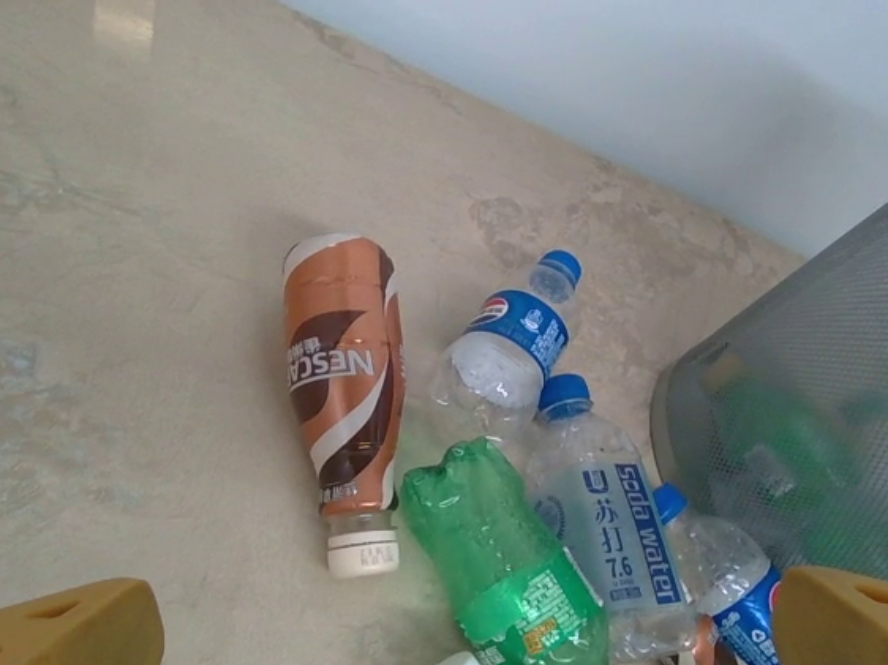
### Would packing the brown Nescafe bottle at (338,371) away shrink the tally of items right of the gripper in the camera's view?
No

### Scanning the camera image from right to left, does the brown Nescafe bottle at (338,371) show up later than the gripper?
Yes

